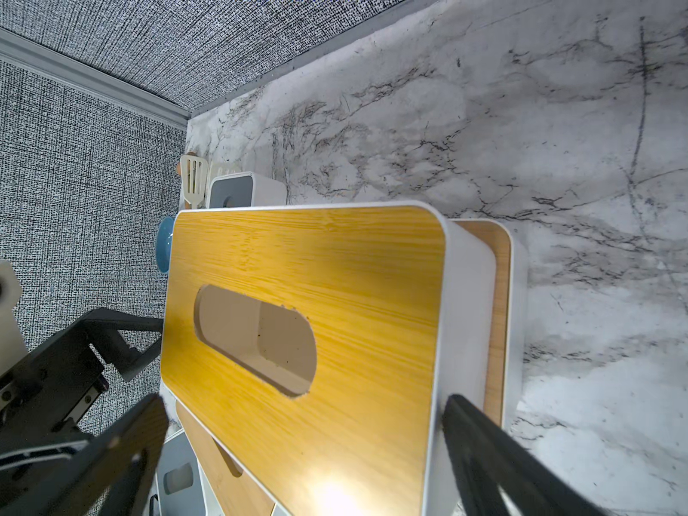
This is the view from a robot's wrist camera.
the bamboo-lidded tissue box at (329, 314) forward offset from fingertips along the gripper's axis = 3 cm
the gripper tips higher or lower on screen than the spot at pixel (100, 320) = lower
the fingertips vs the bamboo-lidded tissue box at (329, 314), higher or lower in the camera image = lower
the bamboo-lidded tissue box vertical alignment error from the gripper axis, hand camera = 2 cm up
